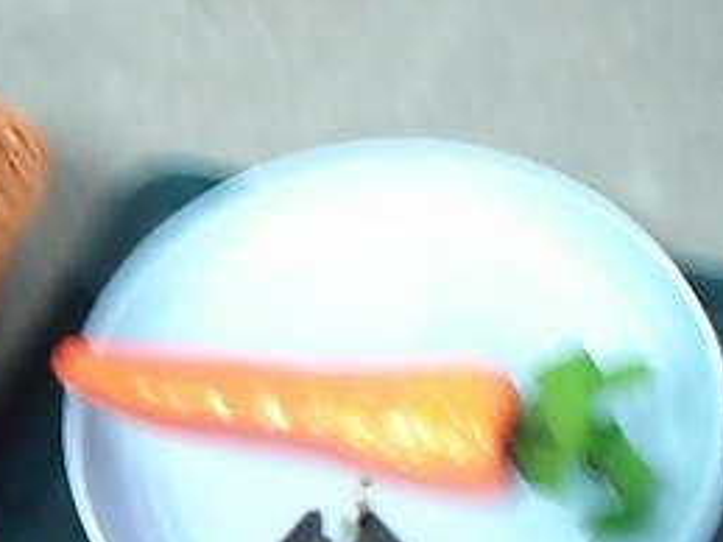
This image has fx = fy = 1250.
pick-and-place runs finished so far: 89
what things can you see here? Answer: there's a toy-looking carrot with a green top, a pale round plate, something dark under the plate, part of an orange-brown object at the left edge and the gripper tips at the bottom.
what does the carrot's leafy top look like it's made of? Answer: fabric or soft plastic, maybe
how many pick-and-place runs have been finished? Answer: 89 runs
For this image, is the plate at (400, 266) less than 1 m away from the camera? Answer: Yes.
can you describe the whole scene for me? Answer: an orange carrot with a green top is lying across a pale, round plate, with its tip poking over the rim. the plate sits over something dark on a greyish surface, and a bit of an orange-brown object shows at the left edge. the picture is fairly blurry, and the gripper tips are just visible at the bottom.
The spot at pixel (286, 96) — depth? Answer: 0.516 m.
